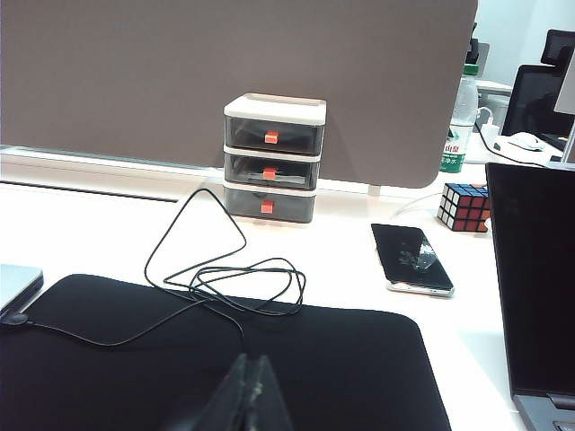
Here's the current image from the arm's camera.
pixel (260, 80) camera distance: 25.7 inches
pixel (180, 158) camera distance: 28.6 inches
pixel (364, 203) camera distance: 26.8 inches
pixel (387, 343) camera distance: 14.3 inches
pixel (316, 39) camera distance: 24.4 inches
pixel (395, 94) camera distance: 25.3 inches
